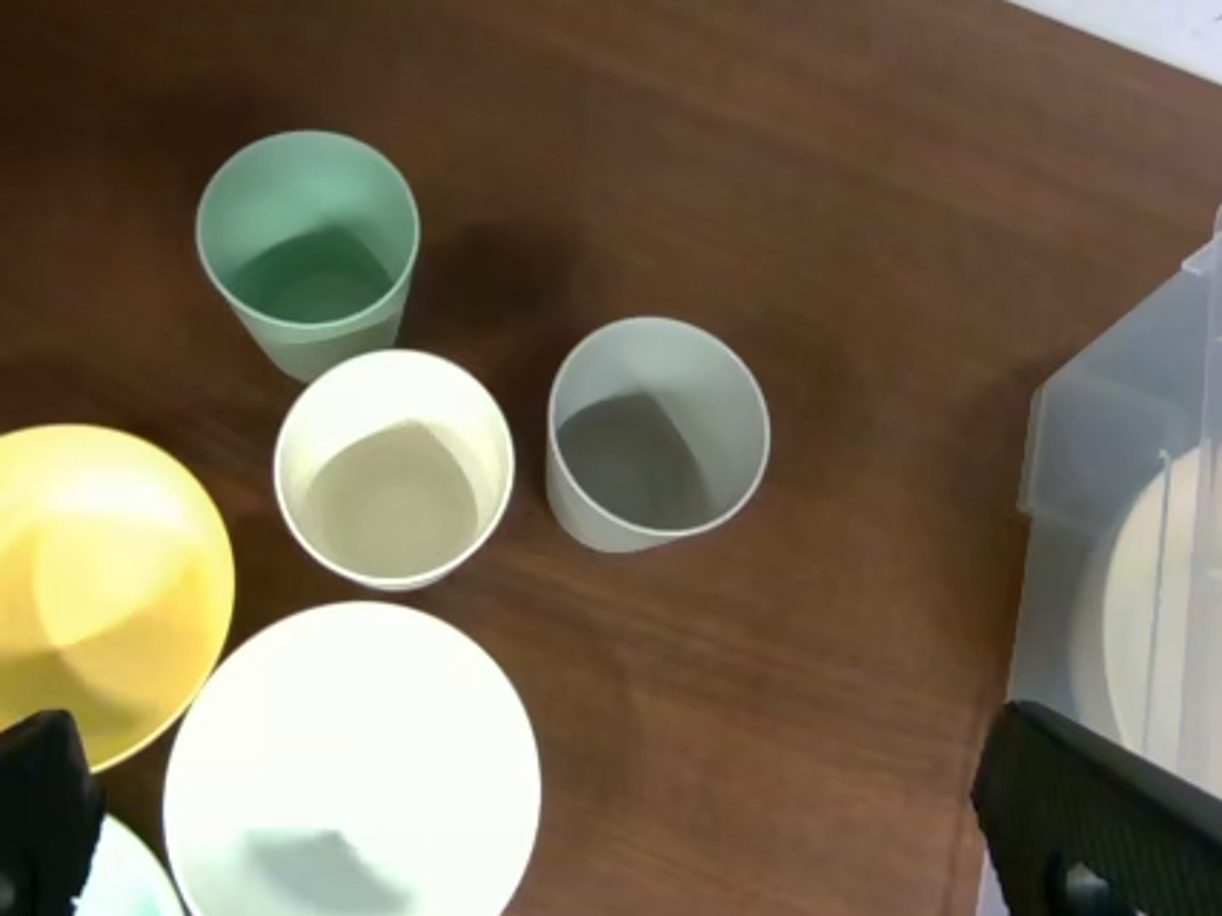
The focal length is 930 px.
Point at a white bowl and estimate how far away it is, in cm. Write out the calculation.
Position in the image: (350, 794)
Endpoints: (170, 771), (539, 771)
Apparent size = 539 - 170 = 369 px
True size ≈ 12.1 cm
Distance from the camera = focal length * true size / apparent size = 930 * 12.1 / 369 = 30.5 cm
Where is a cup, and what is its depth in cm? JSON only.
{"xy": [662, 427], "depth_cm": 38.6}
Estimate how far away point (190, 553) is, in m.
0.354
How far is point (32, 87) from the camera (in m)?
0.426
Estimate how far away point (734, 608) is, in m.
0.383
